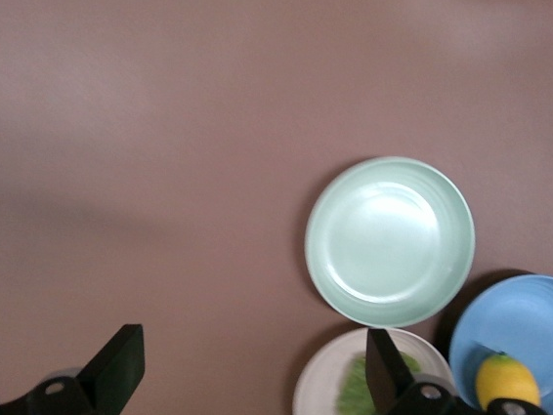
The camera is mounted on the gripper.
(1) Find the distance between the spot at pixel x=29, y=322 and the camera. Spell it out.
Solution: forty-four centimetres
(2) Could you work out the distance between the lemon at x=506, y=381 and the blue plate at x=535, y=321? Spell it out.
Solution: ten centimetres
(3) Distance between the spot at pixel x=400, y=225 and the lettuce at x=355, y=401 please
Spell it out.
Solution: twenty-two centimetres
